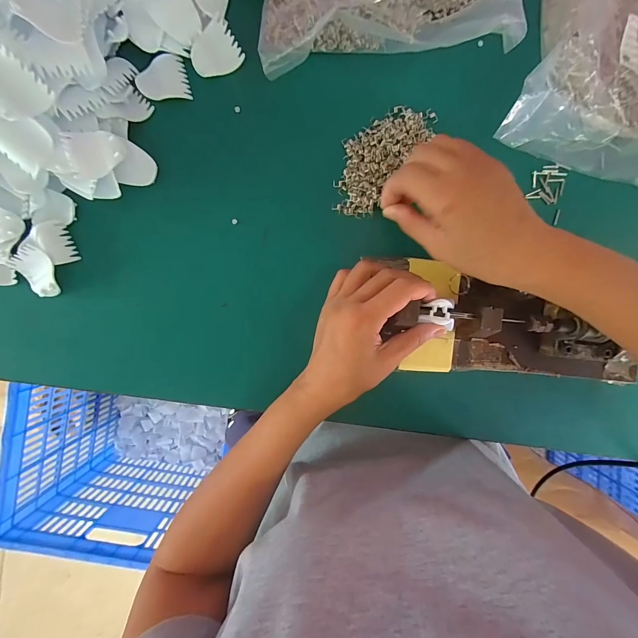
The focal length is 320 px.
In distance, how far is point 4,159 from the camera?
27.6 cm

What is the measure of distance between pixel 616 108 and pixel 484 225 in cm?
22.6

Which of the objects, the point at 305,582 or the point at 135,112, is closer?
the point at 305,582

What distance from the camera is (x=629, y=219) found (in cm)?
31.3

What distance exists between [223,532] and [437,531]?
0.172 m

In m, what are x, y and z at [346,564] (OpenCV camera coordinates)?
(0.017, 0.148, 0.190)

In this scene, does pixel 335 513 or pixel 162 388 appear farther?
pixel 162 388

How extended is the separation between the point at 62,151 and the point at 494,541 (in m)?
0.440

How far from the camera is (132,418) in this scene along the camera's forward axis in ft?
3.311

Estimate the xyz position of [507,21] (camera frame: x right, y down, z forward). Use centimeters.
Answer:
(14.2, -22.4, 23.9)

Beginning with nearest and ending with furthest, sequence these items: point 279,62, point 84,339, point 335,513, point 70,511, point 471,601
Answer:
point 471,601
point 335,513
point 279,62
point 84,339
point 70,511

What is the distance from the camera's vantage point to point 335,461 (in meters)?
0.306

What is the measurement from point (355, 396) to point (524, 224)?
0.589 feet

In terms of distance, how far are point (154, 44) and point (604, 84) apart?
16.58 inches

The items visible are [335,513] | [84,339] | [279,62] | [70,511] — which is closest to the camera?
[335,513]

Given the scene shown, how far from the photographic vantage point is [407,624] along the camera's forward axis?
166 millimetres

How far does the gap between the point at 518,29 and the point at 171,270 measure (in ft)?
1.189

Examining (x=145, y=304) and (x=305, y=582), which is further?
(x=145, y=304)

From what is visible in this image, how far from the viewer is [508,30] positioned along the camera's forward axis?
0.241 meters

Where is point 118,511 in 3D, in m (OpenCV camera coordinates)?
(-0.491, 0.473, 0.779)

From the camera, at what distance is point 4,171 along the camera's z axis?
0.278 metres

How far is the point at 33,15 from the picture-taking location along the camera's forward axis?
9.60 inches

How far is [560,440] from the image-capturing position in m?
0.332
